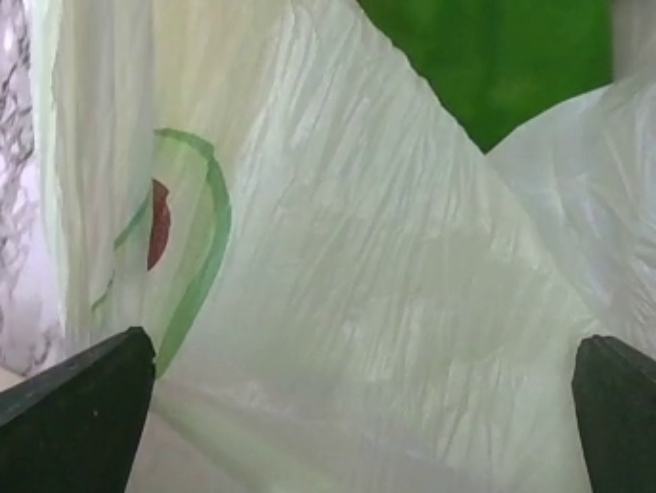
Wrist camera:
* **range to the surface at (326, 444) (centimetres):** 18.0
* **depth at the surface at (257, 381) (centimetres):** 18.0
* **extra camera distance the surface at (54, 321) compared to the surface at (343, 174) (centimetres):** 17.7
* **nearer of the surface at (37, 438) and the surface at (389, 490):** surface at (37, 438)
* **camera-to-surface at (639, 299) distance (centimetres):** 19.2
